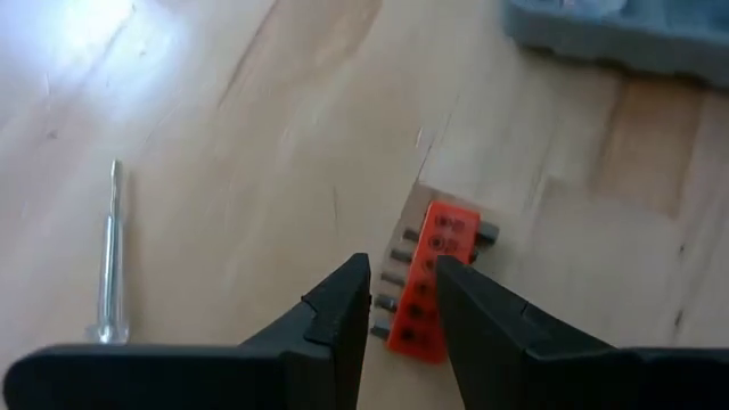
Measured from the camera, the thin screwdriver at [111, 251] is 5 inches away.
The surface at [277, 191] and the surface at [591, 370] sit about 5 inches from each other.
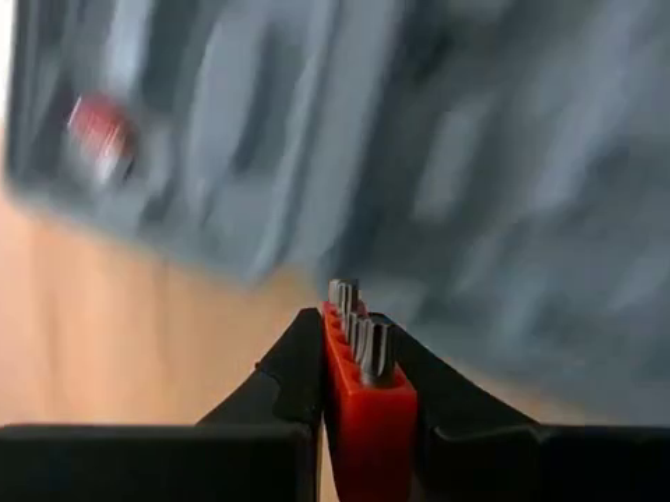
Measured from the camera, the surface at [486, 175] is 5 inches away.
The surface at [607, 219] and the small red bit holder at [367, 398] sit about 4 inches from each other.
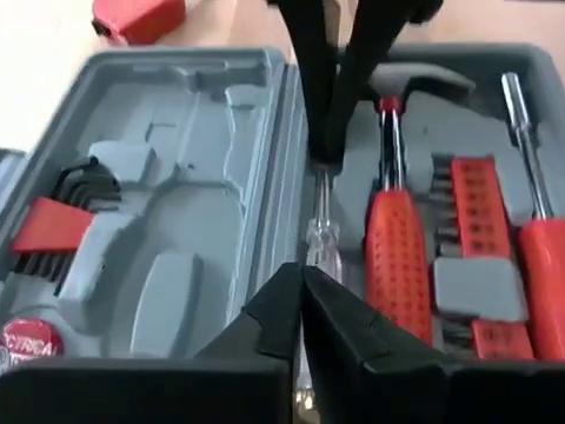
Measured from the camera, the surface at [554, 183] is 7 inches away.
The tape roll at [24, 348] and the surface at [259, 134] sit about 6 inches from each other.
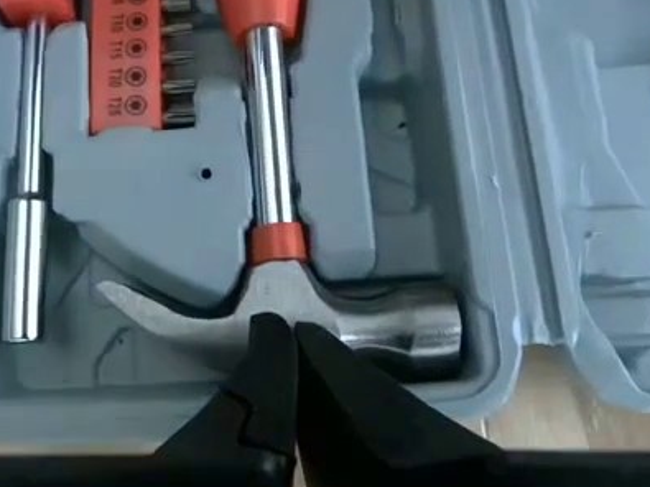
Measured from the camera, the bit driver at [25, 175] is 4 inches away.
The hammer at [272, 206] and the orange bit holder at [140, 48] sit about 2 inches from each other.
